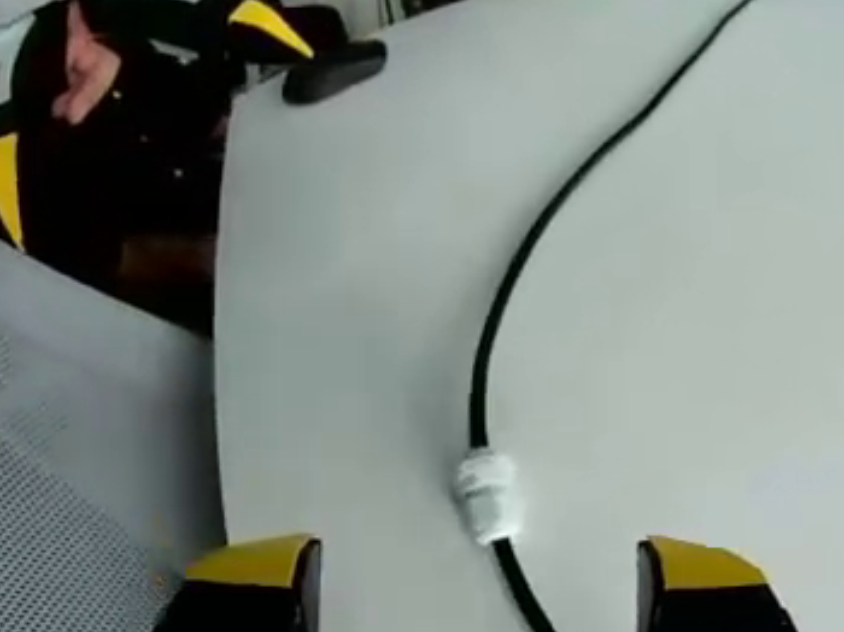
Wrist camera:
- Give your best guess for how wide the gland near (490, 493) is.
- 0.8 inches
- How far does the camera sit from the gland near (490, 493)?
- 6.3 inches
